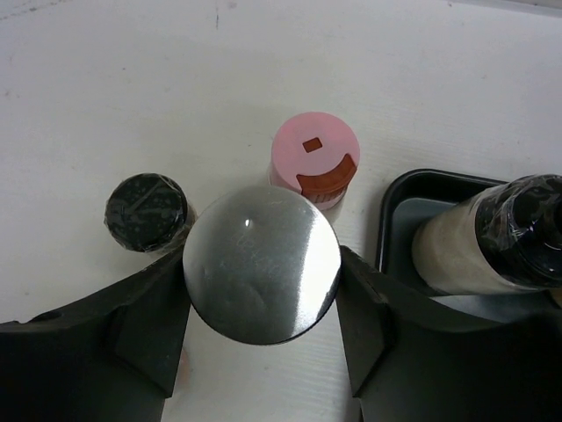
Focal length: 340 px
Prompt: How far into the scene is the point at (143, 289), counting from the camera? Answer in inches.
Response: 3.8

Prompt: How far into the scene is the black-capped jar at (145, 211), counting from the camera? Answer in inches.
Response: 6.6

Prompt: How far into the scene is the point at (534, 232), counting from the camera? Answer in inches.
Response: 6.4

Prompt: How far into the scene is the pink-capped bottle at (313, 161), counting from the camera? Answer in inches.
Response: 6.9

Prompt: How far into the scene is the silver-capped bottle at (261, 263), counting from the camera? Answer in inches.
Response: 4.7

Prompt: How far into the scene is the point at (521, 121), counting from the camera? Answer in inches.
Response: 12.0

